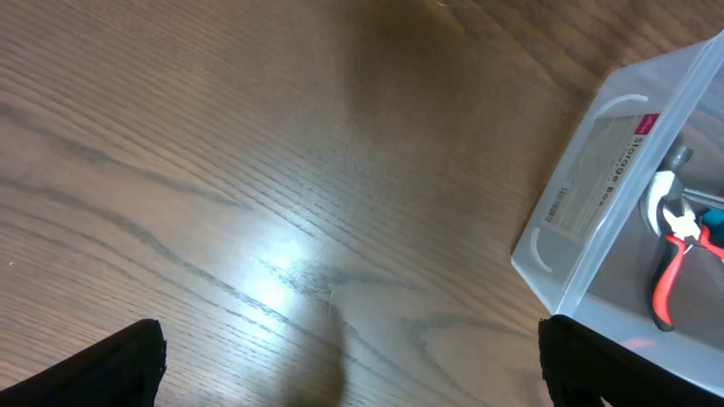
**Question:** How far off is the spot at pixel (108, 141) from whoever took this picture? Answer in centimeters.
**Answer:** It's roughly 26.7 centimeters from the lens.

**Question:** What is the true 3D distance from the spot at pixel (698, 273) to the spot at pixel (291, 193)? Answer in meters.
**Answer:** They're about 0.334 meters apart.

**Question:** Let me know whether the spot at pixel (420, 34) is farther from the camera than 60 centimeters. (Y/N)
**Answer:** N

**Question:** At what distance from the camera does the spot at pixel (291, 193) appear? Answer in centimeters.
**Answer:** 27.8 centimeters.

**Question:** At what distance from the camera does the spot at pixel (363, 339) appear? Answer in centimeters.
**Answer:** It's about 30.4 centimeters away.

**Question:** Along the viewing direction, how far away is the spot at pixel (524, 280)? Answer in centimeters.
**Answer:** 29.5 centimeters, roughly.

